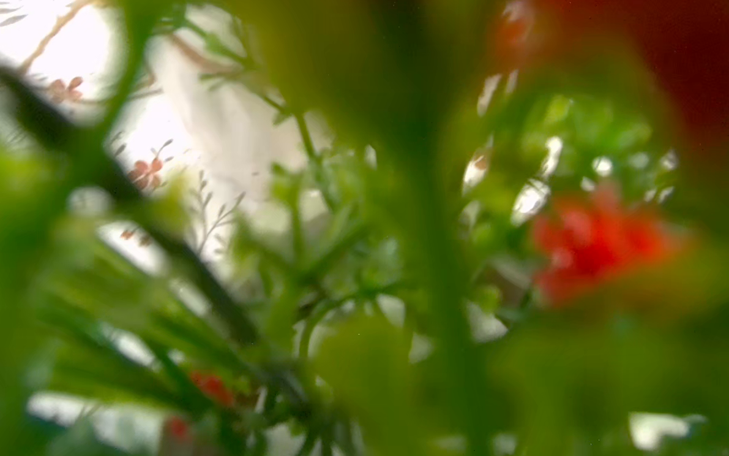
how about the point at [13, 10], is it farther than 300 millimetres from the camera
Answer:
no
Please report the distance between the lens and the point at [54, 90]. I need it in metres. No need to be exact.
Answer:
0.17 metres
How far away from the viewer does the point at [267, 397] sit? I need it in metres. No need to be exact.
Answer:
0.10 metres
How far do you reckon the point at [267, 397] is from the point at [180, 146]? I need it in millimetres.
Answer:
105 millimetres
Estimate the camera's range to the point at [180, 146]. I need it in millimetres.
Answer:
165 millimetres
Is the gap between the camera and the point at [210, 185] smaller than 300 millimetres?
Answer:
yes
